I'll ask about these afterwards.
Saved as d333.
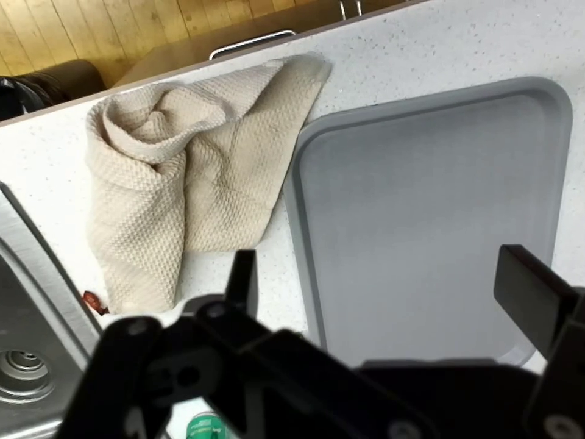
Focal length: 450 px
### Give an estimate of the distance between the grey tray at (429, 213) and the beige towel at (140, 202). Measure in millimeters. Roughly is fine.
300mm

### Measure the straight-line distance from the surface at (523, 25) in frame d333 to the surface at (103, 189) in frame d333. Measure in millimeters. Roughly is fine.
414mm

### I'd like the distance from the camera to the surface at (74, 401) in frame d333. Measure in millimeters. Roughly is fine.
86mm

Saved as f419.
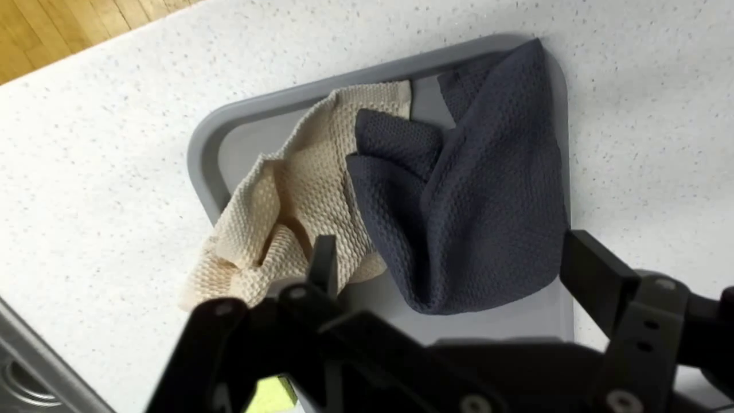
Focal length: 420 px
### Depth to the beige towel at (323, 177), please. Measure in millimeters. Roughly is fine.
342mm

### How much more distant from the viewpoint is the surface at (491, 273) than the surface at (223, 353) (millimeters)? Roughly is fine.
247mm

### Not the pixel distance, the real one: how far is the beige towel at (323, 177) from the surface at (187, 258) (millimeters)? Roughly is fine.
158mm

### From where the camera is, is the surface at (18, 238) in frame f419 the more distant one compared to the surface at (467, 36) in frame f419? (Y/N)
Y

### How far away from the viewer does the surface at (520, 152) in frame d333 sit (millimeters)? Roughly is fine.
472mm

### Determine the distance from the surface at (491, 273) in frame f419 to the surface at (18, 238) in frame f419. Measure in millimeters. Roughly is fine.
415mm

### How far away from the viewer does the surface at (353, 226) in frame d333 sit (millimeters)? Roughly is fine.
483mm

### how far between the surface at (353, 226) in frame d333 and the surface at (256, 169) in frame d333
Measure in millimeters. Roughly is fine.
124mm

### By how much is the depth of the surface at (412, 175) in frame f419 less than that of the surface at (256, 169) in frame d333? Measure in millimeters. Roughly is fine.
112mm

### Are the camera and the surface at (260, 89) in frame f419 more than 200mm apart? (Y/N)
Y

